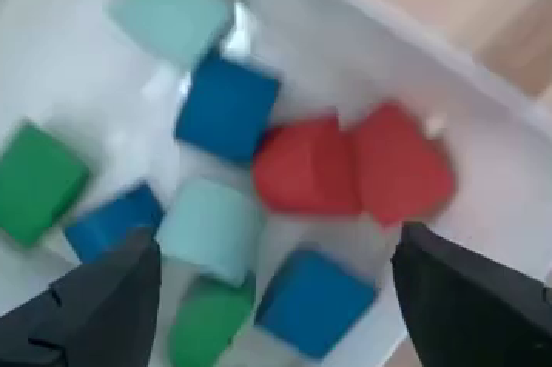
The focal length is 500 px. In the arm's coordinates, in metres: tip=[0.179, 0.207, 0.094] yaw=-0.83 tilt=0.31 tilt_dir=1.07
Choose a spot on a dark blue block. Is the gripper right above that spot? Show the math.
Dark blue block: pixel (96, 233)
Where the gripper would land: (279, 209)
Error right in the picture ~ -0.067 m
Error up in the picture ~ -0.010 m
Picture right, in the arm's axes = (cos(yaw), sin(yaw)) = (cos(-0.83), sin(-0.83)) = (0.675, -0.738)
Picture up, in the arm's axes = (-sin(yaw), cos(yaw)) = (0.738, 0.675)
Move = error right * picture right + error up * picture up = -0.067 * (0.675, -0.738) + (-0.010) * (0.738, 0.675) = (-0.053, 0.043) m
New position = tip + move = (0.179, 0.207) + (-0.053, 0.043) = (0.126, 0.250) m
Length of the move = sqrt((-0.053)**2 + 0.043**2) = 0.068 m
Lined up (within 0.02 m)? 0.068 >= 0.02, so no
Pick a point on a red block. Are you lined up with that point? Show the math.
Red block: pixel (302, 164)
Where the gripper would land: (279, 209)
Error right in the picture ~ 0.009 m
Error up in the picture ~ 0.015 m
Picture right, in the arm's axes = (cos(yaw), sin(yaw)) = (cos(-0.83), sin(-0.83)) = (0.675, -0.738)
Picture up, in the arm's axes = (-sin(yaw), cos(yaw)) = (0.738, 0.675)
Move = error right * picture right + error up * picture up = 0.009 * (0.675, -0.738) + 0.015 * (0.738, 0.675) = (0.017, 0.003) m
New position = tip + move = (0.179, 0.207) + (0.017, 0.003) = (0.196, 0.210) m
Length of the move = sqrt(0.017**2 + 0.003**2) = 0.017 m
Lined up (within 0.02 m)? 0.017 < 0.02, so yes
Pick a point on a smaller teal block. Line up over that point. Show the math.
Smaller teal block: pixel (171, 11)
Where the gripper would land: (279, 209)
Error right in the picture ~ -0.040 m
Error up in the picture ~ 0.072 m
Picture right, in the arm's axes = (cos(yaw), sin(yaw)) = (cos(-0.83), sin(-0.83)) = (0.675, -0.738)
Picture up, in the arm's axes = (-sin(yaw), cos(yaw)) = (0.738, 0.675)
Move = error right * picture right + error up * picture up = -0.040 * (0.675, -0.738) + 0.072 * (0.738, 0.675) = (0.026, 0.078) m
New position = tip + move = (0.179, 0.207) + (0.026, 0.078) = (0.205, 0.285) m
Length of the move = sqrt(0.026**2 + 0.078**2) = 0.082 m
Lined up before moving (within 0.02 m)? 0.082 >= 0.02, so no
